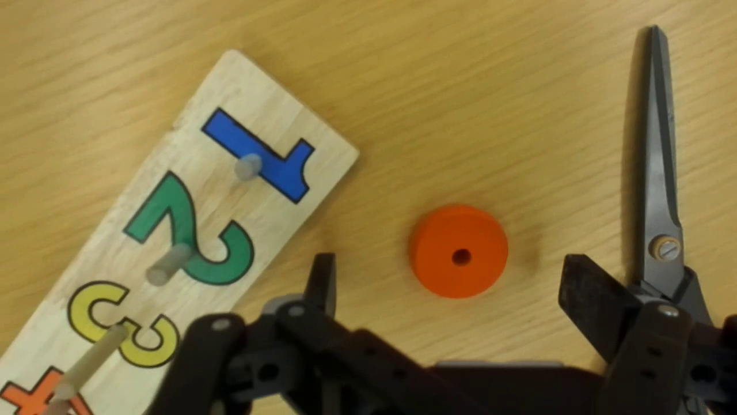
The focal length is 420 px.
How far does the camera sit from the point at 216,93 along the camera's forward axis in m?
0.134

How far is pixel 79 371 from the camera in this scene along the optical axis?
13.1cm

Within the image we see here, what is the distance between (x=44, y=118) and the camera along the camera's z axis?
0.474 ft

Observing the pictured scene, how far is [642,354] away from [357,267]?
100 mm

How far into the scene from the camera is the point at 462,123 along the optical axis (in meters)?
0.153

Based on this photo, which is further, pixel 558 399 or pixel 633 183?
pixel 633 183

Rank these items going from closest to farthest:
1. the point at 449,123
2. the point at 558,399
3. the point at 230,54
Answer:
the point at 558,399 < the point at 230,54 < the point at 449,123

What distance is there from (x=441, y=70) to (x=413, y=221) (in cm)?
5.6

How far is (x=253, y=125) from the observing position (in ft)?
0.453

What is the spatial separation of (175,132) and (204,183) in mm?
18

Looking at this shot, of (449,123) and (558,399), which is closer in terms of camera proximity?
(558,399)

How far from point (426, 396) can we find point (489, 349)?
0.117 m

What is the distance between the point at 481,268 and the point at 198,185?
106mm

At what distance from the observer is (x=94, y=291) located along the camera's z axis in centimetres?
15.0

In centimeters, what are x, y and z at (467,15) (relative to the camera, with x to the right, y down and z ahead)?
(3.3, -6.6, 14.3)

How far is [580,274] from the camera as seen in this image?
14.5 centimetres

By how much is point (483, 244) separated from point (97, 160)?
14.2cm

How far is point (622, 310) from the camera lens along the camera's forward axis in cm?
12.4

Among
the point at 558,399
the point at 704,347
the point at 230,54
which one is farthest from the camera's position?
the point at 230,54

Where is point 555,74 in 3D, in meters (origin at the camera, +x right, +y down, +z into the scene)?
(0.066, -0.048, 0.150)

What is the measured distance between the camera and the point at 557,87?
0.152 m

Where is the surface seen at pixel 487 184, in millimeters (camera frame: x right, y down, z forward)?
(45, -10, 161)

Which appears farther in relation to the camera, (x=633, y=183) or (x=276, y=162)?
(x=633, y=183)
